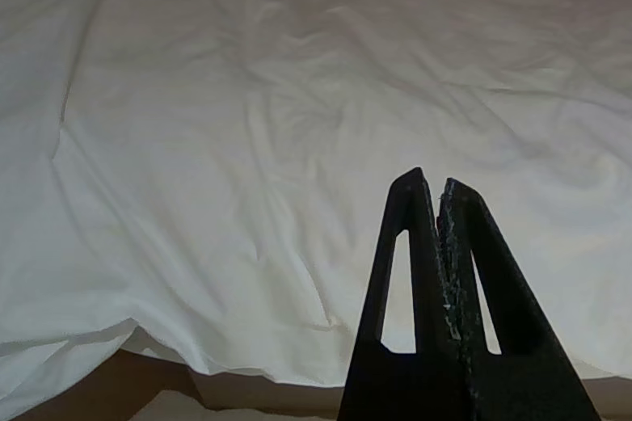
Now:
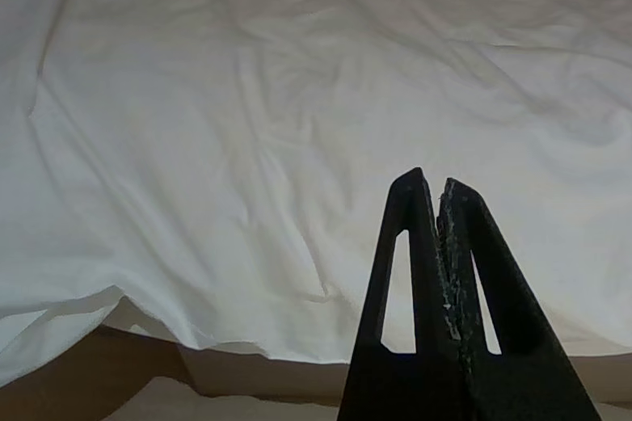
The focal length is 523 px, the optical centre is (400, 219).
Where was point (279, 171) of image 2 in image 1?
[285, 211]
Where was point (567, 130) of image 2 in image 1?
[556, 174]
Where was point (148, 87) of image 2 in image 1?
[162, 131]
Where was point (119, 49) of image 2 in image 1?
[134, 94]
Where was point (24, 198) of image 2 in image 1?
[47, 237]
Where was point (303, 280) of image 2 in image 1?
[308, 312]
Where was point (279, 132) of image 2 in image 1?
[285, 174]
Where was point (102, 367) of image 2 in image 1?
[110, 381]
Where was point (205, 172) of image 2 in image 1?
[216, 211]
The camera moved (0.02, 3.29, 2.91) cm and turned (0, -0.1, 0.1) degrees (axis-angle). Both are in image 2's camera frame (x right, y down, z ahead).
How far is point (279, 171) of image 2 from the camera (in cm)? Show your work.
Same point in image 1: (285, 211)
Lens distortion: small
With the camera's turn undone = (285, 211) rotated by (0, 0.1, -0.1) degrees = (286, 211)
Parallax in y = 211 − 171 = 40 px
Pixels from centre = 211 − 219 = -8 px
Depth = (focal length × move down − pixels from centre × move ahead) / parallax = (523 × 3.29 − (-8) × 2.91) / 40 = (1720.67 − (-23.28)) / 40 = 1743.95 / 40 = 43.6 cm
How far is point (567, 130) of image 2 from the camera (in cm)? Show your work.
Same point in image 1: (556, 174)
Lens distortion: small
With the camera's turn undone = (556, 174) rotated by (0, 0.1, -0.1) degrees = (557, 174)
Parallax in y = 174 − 130 = 44 px
Pixels from centre = 174 − 219 = -45 px
Depth = (focal length × move down − pixels from centre × move ahead) / parallax = (523 × 3.29 − (-45) × 2.91) / 44 = (1720.67 − (-130.95)) / 44 = 1851.62 / 44 = 42.1 cm
